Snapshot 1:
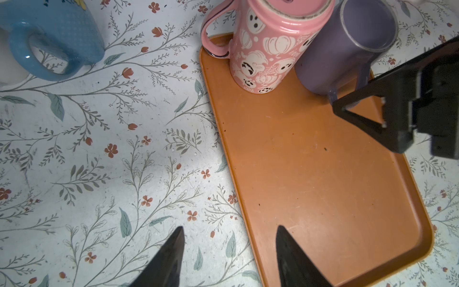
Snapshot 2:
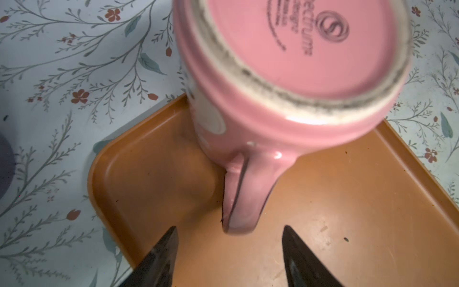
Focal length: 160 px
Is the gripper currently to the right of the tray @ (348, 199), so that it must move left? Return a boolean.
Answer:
False
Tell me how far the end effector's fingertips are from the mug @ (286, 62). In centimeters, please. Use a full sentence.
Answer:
The Euclidean distance from the gripper fingertips to the mug @ (286, 62) is 8.9 cm.
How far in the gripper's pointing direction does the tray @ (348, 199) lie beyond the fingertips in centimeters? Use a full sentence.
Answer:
Looking down the gripper's axis, the fingertips are behind the tray @ (348, 199) by 6.2 cm.
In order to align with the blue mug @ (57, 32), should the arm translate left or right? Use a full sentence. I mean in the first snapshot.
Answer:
Horizontally, the blue mug @ (57, 32) is offset from the gripper to the left.
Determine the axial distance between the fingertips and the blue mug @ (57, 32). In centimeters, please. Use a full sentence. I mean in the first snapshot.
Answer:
In the gripper's forward direction, the gap from the tips to the blue mug @ (57, 32) measures 13.8 cm.
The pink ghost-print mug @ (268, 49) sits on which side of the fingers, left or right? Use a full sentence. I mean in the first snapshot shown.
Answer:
With respect to the fingers, the pink ghost-print mug @ (268, 49) is located on the right.
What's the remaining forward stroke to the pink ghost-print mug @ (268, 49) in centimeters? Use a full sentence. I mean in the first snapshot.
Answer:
The forward offset of the pink ghost-print mug @ (268, 49) from the gripper's fingertips along the tool axis is 11.8 cm.
